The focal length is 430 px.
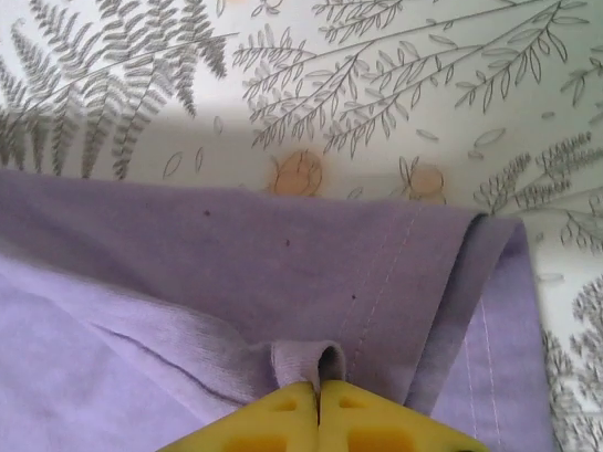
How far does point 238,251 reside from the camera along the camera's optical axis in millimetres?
161

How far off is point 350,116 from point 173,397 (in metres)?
0.129

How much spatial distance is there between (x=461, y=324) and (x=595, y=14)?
0.093m

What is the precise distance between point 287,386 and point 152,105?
0.137 metres

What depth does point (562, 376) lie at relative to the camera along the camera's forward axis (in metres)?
0.121

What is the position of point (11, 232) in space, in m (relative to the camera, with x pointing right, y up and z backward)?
(-0.129, -0.003, -0.193)

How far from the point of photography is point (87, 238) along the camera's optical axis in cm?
18.4

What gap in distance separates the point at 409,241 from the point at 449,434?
0.072 metres

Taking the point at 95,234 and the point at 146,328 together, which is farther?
the point at 95,234

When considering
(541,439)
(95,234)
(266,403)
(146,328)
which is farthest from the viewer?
(95,234)

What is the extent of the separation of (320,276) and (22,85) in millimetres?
178

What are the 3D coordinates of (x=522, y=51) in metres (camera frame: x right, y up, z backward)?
(0.064, 0.050, -0.124)

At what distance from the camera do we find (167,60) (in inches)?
6.94

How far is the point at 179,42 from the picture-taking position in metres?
0.174

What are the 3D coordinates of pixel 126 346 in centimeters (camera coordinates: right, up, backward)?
(-6.8, -4.7, -16.7)

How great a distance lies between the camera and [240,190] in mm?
162

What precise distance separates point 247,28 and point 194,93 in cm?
3.2

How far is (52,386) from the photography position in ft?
0.668

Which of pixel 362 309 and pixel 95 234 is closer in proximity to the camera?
pixel 362 309

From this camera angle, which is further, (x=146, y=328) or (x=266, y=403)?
(x=146, y=328)

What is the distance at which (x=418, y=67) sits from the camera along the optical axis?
5.35 inches

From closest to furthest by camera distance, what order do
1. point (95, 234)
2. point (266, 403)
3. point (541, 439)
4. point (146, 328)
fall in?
point (266, 403)
point (541, 439)
point (146, 328)
point (95, 234)

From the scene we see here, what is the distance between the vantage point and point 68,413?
20.1cm
